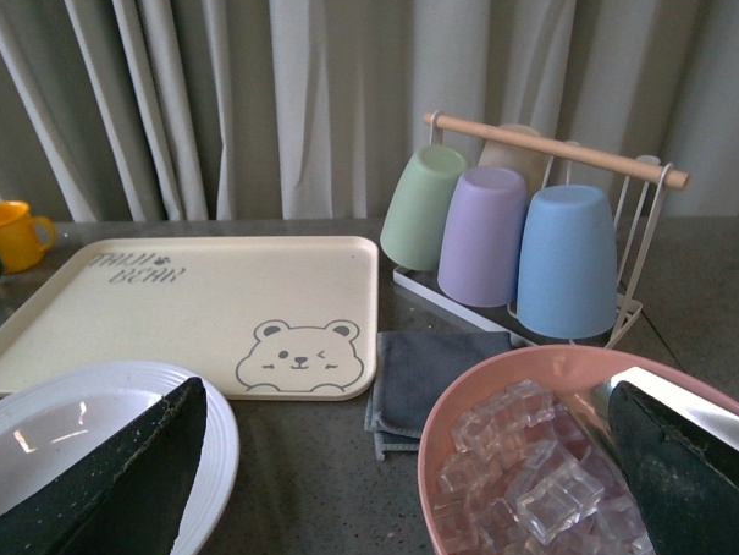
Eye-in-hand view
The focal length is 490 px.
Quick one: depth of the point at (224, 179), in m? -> ~0.662 m
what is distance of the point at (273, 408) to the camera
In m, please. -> ~0.398 m
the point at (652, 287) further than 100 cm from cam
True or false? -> false
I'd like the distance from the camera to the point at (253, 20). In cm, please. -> ~56.5 cm
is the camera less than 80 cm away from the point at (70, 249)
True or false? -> true
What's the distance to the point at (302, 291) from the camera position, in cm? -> ~53.7 cm
